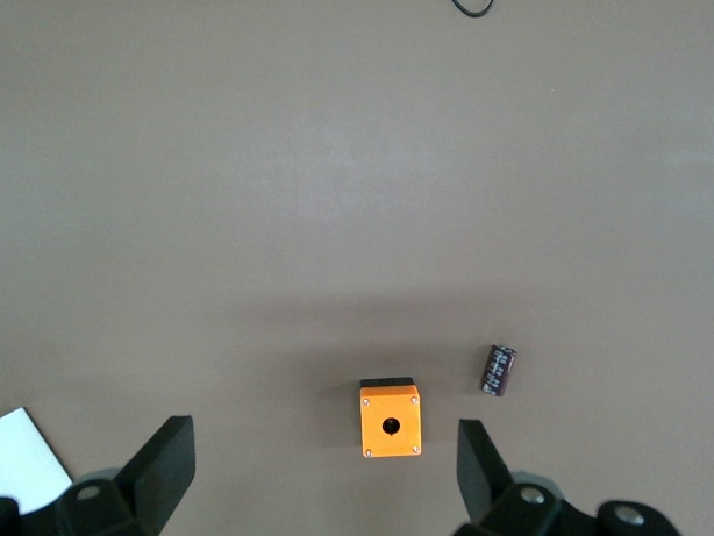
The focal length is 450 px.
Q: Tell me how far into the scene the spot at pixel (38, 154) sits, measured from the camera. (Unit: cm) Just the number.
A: 57.2
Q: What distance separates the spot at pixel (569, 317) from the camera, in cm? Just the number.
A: 60.0
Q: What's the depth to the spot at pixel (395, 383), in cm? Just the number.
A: 58.9
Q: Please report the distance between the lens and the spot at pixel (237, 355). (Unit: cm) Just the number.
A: 60.1
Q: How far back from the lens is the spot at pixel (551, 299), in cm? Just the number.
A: 59.7
